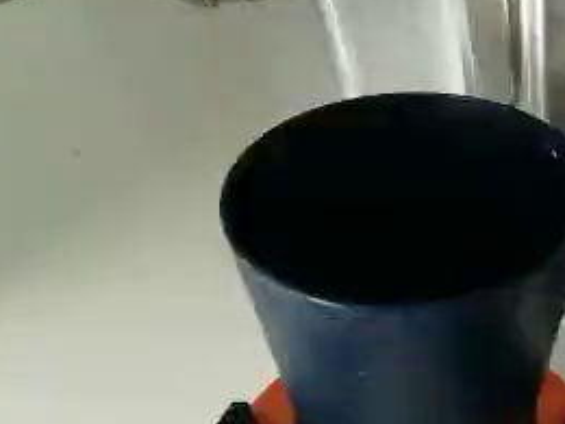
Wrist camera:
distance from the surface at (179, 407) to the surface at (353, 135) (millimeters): 498
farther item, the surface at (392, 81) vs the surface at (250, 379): surface at (250, 379)
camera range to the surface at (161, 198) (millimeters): 470
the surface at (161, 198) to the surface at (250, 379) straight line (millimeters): 219
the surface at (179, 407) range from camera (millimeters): 555
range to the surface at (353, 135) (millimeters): 126
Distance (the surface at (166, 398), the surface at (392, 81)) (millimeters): 379
